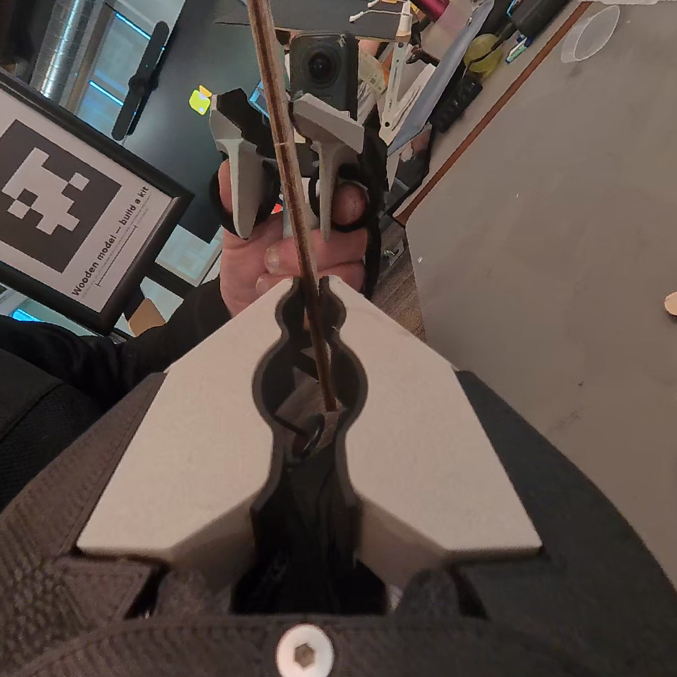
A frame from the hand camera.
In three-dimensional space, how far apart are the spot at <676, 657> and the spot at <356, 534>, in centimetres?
approx. 3.9 centimetres

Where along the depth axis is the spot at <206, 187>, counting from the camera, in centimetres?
approx. 376.6 centimetres

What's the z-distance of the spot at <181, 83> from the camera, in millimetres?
approx. 3388 millimetres

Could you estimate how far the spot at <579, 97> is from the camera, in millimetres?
approx. 380 millimetres

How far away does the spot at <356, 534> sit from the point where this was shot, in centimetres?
approx. 7.4 centimetres

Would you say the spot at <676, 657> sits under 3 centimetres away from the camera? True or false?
false

